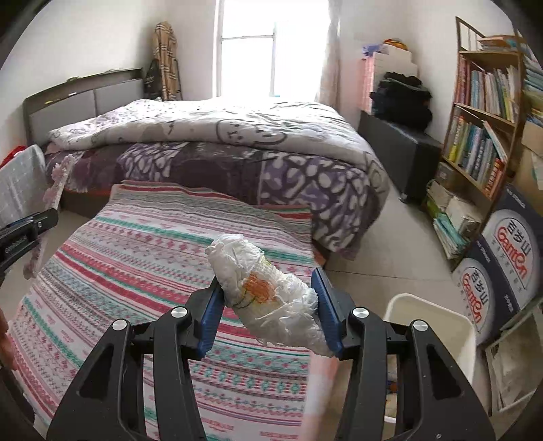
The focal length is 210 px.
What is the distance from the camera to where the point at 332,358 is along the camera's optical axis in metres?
0.236

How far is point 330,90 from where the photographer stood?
6.149ft

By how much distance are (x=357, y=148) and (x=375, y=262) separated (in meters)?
0.434

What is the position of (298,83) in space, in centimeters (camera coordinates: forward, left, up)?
(206.5, -31.8, 162.2)

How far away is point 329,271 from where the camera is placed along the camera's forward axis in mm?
682

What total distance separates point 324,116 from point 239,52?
195.6cm

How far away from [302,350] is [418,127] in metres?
1.779

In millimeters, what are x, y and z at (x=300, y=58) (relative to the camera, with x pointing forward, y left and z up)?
(1855, -327, 1887)

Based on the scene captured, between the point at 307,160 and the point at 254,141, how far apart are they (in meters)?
0.160

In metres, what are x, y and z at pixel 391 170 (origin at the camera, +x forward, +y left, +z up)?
(1.211, -0.804, 0.342)

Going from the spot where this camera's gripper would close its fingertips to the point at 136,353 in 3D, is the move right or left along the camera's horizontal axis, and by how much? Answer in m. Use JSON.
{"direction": "left", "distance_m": 0.053}

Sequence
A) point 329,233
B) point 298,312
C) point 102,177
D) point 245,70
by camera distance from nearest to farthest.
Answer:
point 298,312 < point 329,233 < point 102,177 < point 245,70

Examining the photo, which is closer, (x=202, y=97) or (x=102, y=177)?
(x=102, y=177)

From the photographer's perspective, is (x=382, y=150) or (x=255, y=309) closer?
(x=255, y=309)

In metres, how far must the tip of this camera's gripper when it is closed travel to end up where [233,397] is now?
0.184

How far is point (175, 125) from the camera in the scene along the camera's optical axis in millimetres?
588

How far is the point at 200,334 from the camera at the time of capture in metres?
0.066

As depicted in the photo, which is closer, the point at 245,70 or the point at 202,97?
the point at 245,70

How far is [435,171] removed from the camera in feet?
2.834

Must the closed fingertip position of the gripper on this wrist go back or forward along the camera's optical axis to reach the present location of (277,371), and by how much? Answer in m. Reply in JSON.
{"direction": "forward", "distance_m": 0.081}

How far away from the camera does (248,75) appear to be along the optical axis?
6.890 feet

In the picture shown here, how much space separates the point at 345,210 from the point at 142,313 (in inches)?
17.90

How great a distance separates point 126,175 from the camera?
561 mm

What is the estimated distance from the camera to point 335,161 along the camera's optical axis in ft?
1.658

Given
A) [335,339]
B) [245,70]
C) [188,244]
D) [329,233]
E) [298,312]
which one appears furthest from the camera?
[245,70]

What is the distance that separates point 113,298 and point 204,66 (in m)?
2.771

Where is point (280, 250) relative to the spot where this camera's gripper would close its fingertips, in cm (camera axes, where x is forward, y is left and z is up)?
(24.4, -1.5, -1.5)
